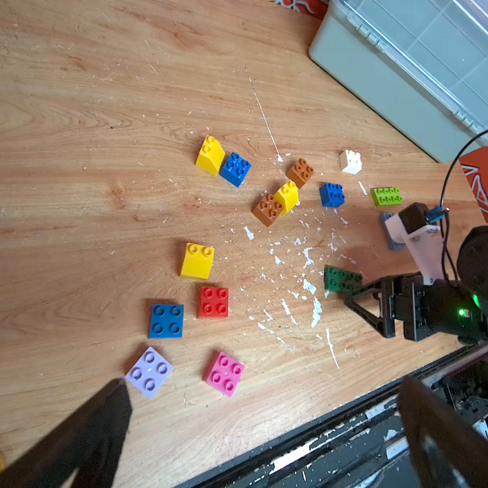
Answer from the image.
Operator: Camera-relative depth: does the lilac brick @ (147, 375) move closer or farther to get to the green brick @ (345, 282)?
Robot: farther
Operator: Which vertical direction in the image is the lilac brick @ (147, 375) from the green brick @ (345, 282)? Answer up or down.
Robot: down
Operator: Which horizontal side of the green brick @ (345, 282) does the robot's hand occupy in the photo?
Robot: left
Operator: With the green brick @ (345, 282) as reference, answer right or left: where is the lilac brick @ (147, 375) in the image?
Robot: left
